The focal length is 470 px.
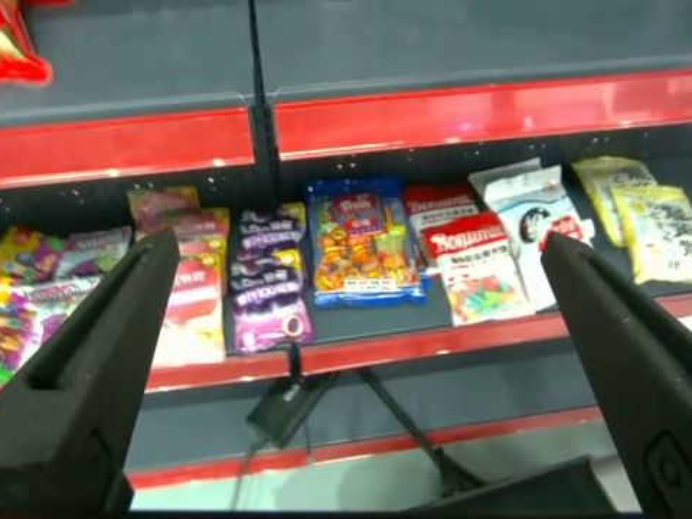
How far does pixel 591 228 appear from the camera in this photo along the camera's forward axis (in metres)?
0.763

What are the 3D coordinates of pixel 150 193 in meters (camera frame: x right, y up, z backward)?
(-0.305, 0.101, -0.722)

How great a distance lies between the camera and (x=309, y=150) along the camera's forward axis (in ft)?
1.128

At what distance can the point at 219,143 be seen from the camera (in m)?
0.332

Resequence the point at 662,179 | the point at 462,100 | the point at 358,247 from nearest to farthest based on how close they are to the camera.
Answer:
the point at 462,100, the point at 358,247, the point at 662,179

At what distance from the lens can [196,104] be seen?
32.3 cm

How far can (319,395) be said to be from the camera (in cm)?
97.1

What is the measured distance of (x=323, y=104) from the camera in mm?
331

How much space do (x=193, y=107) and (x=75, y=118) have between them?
8.1 centimetres

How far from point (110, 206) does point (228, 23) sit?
0.501 metres

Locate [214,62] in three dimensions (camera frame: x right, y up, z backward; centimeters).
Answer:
(-9.9, 14.7, -35.2)

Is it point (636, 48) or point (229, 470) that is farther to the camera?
point (229, 470)

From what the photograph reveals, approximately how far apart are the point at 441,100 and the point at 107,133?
23.5cm

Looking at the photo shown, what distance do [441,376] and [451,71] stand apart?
79.7cm

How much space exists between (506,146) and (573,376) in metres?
0.551

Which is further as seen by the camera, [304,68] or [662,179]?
[662,179]

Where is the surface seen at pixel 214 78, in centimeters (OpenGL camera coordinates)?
(-9.6, 13.0, -33.8)

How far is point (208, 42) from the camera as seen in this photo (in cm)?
36.9

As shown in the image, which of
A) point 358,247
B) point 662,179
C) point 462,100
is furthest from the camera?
point 662,179

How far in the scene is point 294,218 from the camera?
29.19 inches

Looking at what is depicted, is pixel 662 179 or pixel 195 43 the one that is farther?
pixel 662 179

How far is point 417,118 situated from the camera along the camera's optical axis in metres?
0.346

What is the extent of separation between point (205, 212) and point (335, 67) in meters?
0.454
